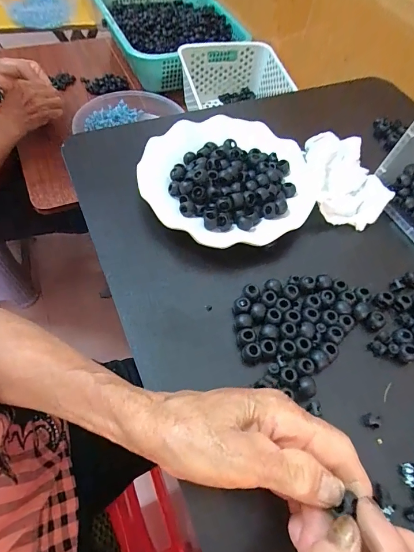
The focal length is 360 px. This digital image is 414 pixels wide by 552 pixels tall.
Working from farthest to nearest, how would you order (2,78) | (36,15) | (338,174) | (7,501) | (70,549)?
(36,15) → (2,78) → (338,174) → (70,549) → (7,501)

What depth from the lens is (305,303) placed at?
30.8 cm

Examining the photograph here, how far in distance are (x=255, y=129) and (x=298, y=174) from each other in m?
0.08

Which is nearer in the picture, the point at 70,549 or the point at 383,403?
the point at 383,403

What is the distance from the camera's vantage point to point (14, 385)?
0.864 feet

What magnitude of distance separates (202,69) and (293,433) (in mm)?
790

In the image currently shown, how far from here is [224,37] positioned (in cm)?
79.5

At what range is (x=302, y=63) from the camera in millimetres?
731

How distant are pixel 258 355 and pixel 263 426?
0.09m

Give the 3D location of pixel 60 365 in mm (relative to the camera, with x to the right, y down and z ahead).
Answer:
(-105, 64, 255)

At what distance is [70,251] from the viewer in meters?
1.18

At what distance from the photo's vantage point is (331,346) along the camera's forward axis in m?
0.28

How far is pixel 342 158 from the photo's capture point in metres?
0.40

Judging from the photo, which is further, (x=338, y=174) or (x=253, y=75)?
(x=253, y=75)

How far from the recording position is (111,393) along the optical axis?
0.22m

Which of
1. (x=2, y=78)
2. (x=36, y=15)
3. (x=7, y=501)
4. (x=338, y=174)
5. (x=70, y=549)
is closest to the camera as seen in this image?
(x=7, y=501)

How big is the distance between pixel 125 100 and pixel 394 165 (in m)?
0.60

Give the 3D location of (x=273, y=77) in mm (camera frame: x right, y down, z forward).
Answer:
(145, -432, 774)

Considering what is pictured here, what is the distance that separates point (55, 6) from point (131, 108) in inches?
23.78

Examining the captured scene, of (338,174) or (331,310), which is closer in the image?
(331,310)

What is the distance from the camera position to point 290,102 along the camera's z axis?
50.6cm

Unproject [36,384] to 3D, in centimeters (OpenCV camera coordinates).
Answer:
(-12.3, 7.8, 25.5)

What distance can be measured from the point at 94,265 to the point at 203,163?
0.92 m
